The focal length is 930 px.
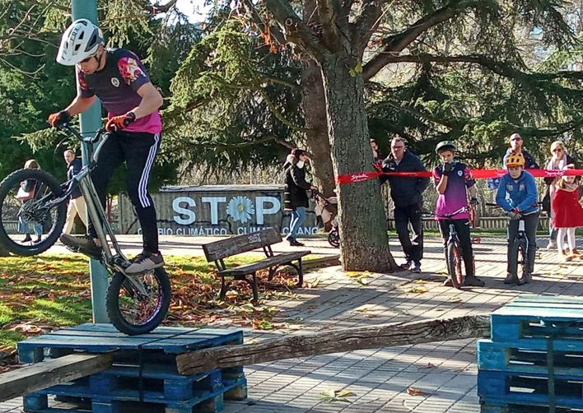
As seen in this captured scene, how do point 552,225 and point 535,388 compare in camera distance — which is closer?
point 535,388

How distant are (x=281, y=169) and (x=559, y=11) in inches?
361

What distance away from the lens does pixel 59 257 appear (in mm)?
17963

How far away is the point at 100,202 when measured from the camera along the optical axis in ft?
24.8

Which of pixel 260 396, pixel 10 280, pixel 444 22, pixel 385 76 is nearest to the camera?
pixel 260 396

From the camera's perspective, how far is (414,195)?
1571 centimetres

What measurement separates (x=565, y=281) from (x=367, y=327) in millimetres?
7901

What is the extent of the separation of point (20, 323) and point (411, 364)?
477 cm

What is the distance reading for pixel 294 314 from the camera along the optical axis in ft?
40.5

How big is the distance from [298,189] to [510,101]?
5.42 m

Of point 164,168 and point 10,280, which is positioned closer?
point 10,280

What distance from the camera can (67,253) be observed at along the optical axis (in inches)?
752

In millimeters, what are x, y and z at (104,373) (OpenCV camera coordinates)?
(-1564, 1398, 7770)

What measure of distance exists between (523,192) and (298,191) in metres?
6.67

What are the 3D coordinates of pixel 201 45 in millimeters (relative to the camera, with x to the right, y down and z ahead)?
(-1942, -3465, 19926)

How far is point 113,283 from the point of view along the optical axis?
7.52 m

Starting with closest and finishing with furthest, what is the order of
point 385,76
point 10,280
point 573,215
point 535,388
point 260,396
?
point 535,388, point 260,396, point 10,280, point 573,215, point 385,76

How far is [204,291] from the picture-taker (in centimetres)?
1414

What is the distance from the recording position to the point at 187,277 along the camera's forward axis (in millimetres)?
15033

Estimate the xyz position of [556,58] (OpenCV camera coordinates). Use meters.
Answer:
(7.11, -3.99, 25.16)

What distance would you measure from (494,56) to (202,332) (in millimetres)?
14892

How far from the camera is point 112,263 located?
24.7ft
